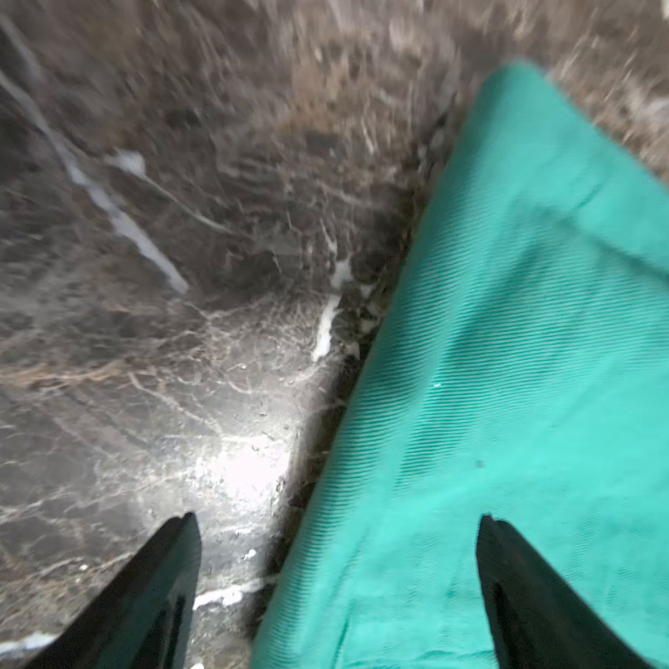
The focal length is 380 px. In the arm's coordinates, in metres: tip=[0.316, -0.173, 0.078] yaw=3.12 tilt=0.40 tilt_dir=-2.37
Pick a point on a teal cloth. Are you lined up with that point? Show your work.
Teal cloth: pixel (610, 388)
Going straight down, the gripper lands at: (305, 429)
Gap right in the picture ≈ 0.118 m
Gap up in the picture ≈ 0.016 m
Picture right, in the arm's axes = (cos(yaw), sin(yaw)) = (cos(3.12), sin(3.12)) = (-1.000, 0.022)
Picture up, in the arm's axes = (-sin(yaw), cos(yaw)) = (-0.022, -1.000)
Move = gap right * picture right + gap up * picture up = 0.118 * (-1.000, 0.022) + 0.016 * (-0.022, -1.000) = (-0.118, -0.013) m
New position = tip + move = (0.316, -0.173) + (-0.118, -0.013) = (0.198, -0.186) m
Distance to move = sqrt((-0.118)^2 + (-0.013)^2) = 0.119 m
Lined up (within 0.02 m)? 0.119 >= 0.02, so no
